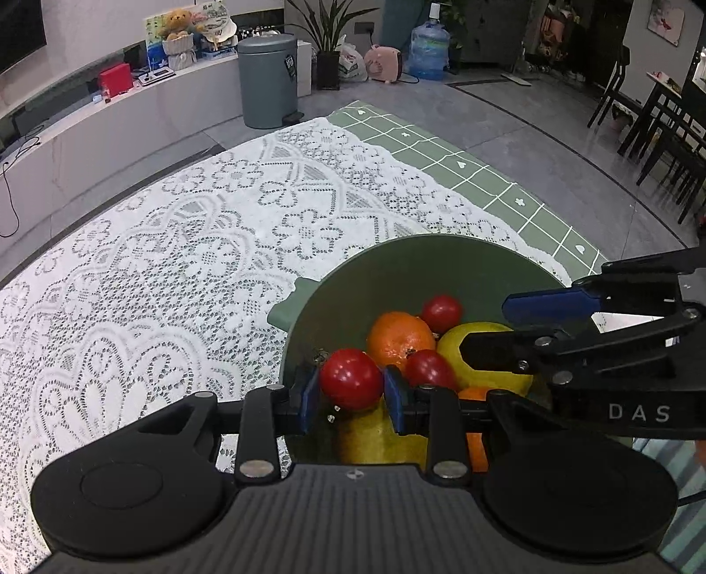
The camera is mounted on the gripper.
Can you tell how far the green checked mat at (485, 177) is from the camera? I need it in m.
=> 0.402
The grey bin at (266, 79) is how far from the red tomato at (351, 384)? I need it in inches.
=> 53.1
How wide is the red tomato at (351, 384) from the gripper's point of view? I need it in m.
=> 0.031
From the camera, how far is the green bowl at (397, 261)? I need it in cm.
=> 20.6
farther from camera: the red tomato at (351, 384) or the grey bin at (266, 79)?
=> grey bin
